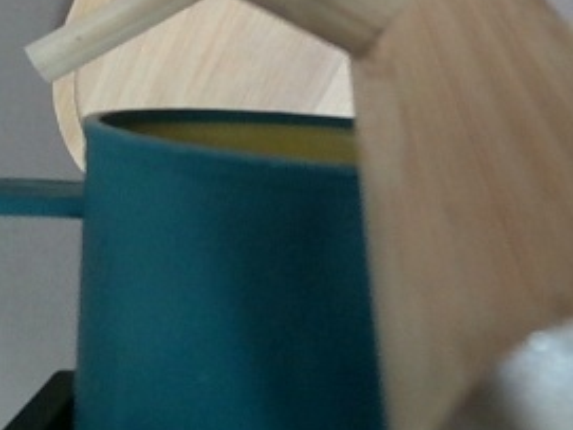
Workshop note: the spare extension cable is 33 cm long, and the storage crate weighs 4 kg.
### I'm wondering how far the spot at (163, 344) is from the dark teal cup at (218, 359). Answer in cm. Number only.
0.8

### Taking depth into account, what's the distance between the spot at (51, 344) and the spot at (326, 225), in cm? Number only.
34.6

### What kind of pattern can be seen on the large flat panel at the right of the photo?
Wood grain

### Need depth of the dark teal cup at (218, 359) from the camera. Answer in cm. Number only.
10.0

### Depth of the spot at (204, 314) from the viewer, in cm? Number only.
10.0

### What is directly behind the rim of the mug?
A round-edged wooden piece

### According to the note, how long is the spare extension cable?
33 cm

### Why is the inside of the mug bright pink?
The inside of the mug isn't pink; it is a yellowish olive colour.

